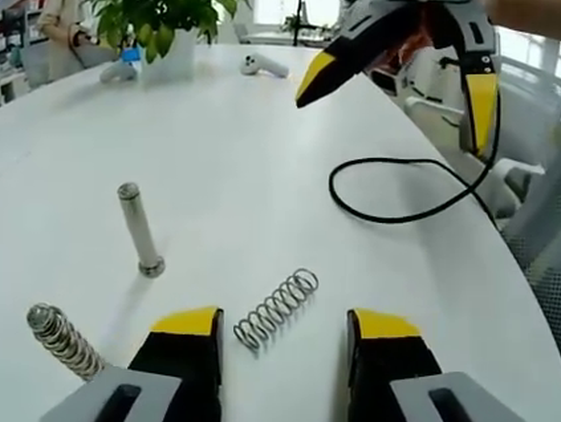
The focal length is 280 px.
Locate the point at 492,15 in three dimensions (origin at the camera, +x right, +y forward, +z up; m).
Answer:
(0.202, 0.157, 0.179)

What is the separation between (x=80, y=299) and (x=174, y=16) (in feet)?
1.930

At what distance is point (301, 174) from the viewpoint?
0.259 meters

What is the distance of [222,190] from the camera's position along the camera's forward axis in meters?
0.231

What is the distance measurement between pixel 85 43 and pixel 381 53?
1350 millimetres

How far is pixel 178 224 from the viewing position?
19.3 centimetres

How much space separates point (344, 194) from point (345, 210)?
23mm

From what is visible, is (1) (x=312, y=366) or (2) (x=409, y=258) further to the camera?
(2) (x=409, y=258)

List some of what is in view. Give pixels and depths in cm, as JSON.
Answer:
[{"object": "spring", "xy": [277, 309], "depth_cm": 14.3}, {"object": "potted plant", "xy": [158, 3], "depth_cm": 42.8}]

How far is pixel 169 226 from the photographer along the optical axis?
192mm

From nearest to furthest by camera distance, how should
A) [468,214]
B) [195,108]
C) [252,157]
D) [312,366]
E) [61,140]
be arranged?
[312,366] → [468,214] → [252,157] → [61,140] → [195,108]

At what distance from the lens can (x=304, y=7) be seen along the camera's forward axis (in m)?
2.225

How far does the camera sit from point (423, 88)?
3.698m

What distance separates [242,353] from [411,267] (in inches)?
4.68

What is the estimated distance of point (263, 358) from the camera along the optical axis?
121 millimetres

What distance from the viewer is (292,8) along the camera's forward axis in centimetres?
401.9

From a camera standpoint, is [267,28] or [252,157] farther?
[267,28]

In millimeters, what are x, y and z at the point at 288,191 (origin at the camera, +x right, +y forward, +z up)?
(7, 234, 16)
